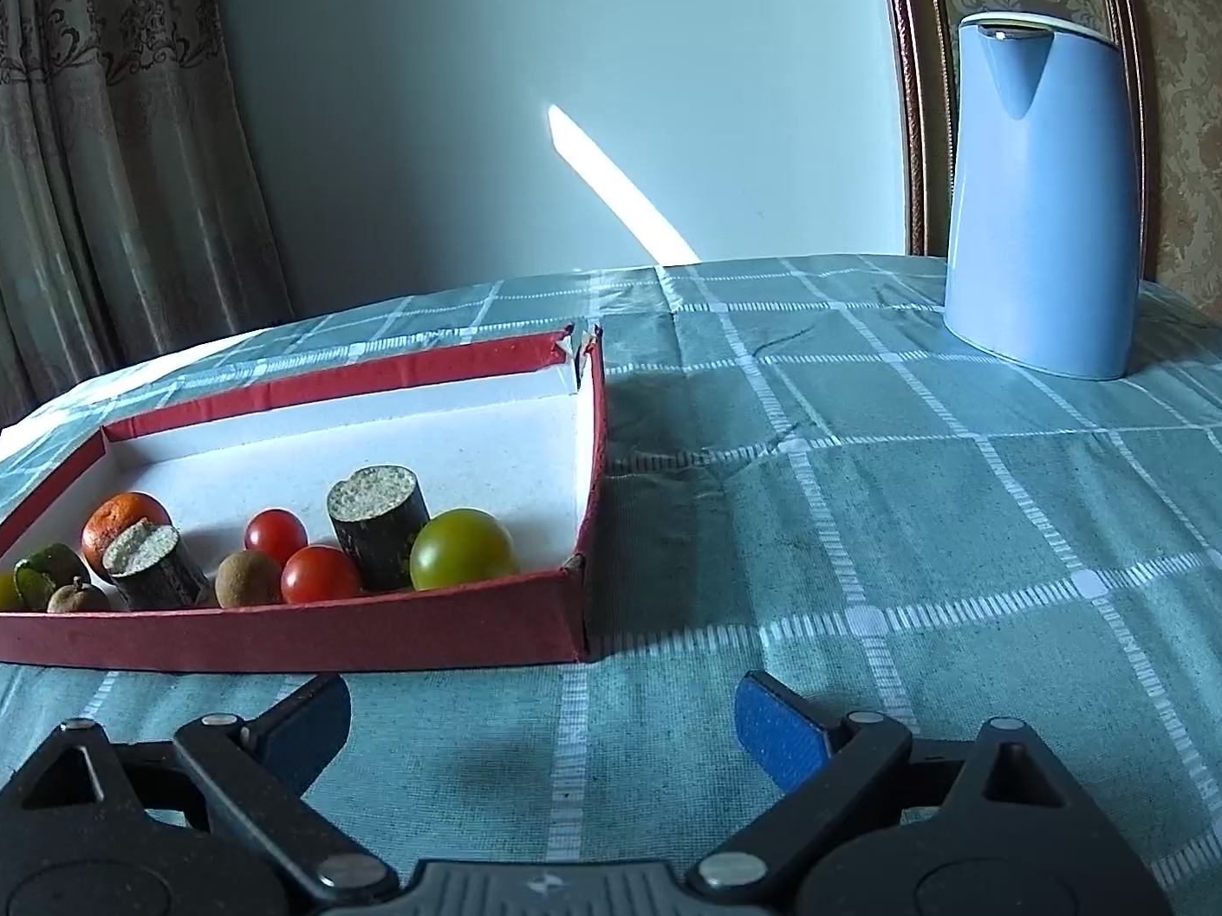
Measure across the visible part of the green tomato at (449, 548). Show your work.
Real size ≈ 3.2 cm
Edge pixels: (411, 555), (510, 537)
Size in the image = √((510 − 411)² + (555 − 537)²) = 101 px
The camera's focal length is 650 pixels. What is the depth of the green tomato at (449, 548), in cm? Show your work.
Distance = focal length × real size / size in the image = 650 × 3.2 / 101 = 20.6 cm
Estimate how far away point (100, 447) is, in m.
0.354
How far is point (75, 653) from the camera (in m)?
0.203
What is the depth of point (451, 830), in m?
0.146
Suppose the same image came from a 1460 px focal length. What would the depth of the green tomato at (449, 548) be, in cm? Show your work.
Distance = focal length × real size / size in the image = 1460 × 3.2 / 101 = 46.3 cm
